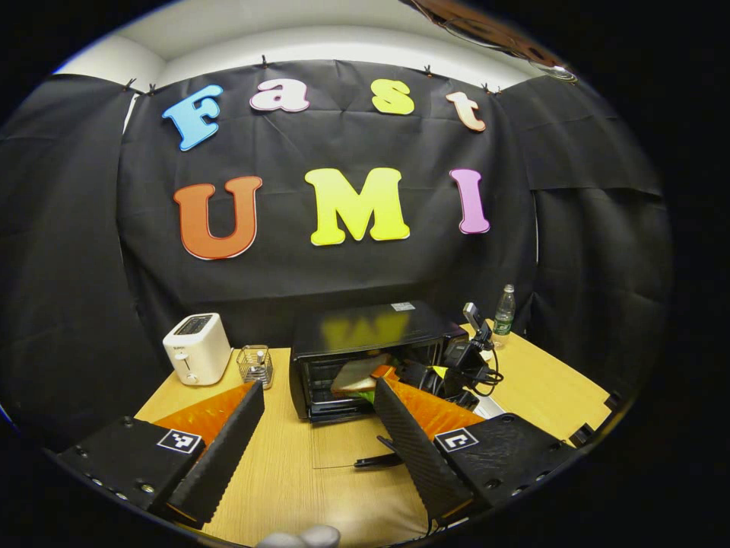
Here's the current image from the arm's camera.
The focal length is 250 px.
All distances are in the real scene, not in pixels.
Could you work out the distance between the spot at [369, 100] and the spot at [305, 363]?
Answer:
101.5cm
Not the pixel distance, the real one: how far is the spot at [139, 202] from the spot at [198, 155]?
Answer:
28.9cm
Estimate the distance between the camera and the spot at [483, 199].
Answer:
86.3cm
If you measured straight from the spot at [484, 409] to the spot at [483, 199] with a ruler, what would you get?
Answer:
83.8cm
